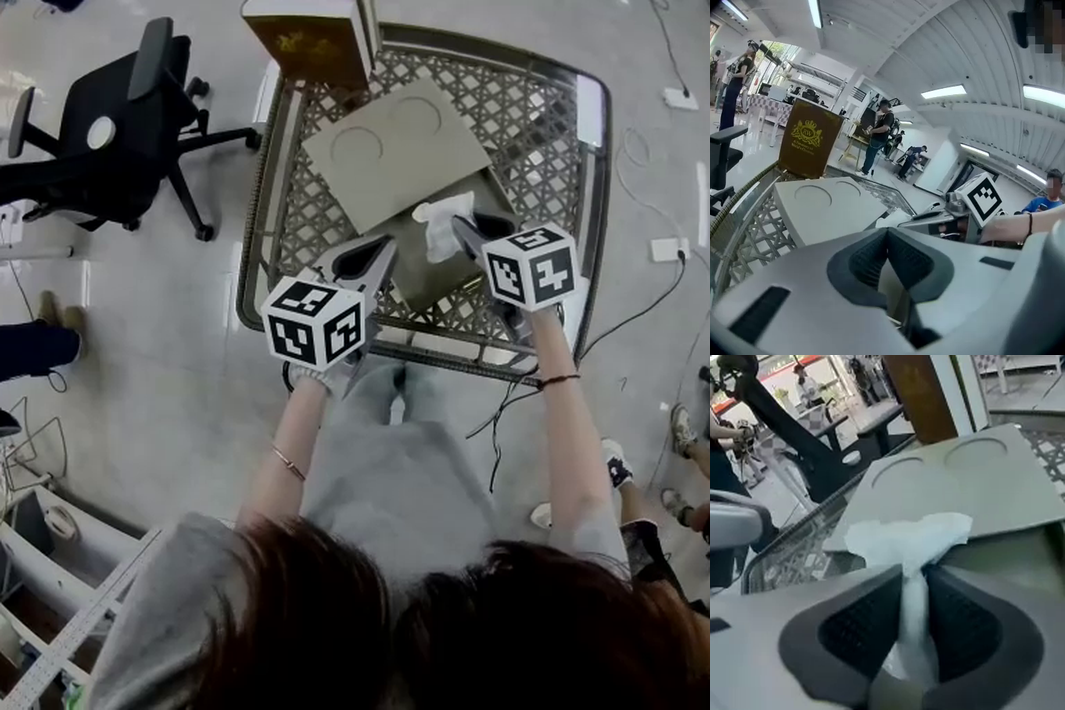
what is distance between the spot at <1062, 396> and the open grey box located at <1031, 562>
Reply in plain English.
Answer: The estimated distance from the open grey box located at <1031, 562> to the spot at <1062, 396> is 2.272 m.
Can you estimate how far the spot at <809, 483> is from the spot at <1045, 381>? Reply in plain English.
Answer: The distance separating the spot at <1045, 381> and the spot at <809, 483> is roughly 2.781 m.
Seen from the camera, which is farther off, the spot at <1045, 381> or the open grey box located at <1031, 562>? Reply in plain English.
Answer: Between the spot at <1045, 381> and the open grey box located at <1031, 562>, the greater distance from the camera belongs to the spot at <1045, 381>.
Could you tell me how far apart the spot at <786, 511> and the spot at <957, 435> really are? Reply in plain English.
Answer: In the real scene, the spot at <786, 511> and the spot at <957, 435> are separated by 2.713 m, point to point.
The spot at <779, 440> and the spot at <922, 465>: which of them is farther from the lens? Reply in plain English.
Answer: Between the spot at <779, 440> and the spot at <922, 465>, the object deeper in the scene is the spot at <779, 440>.
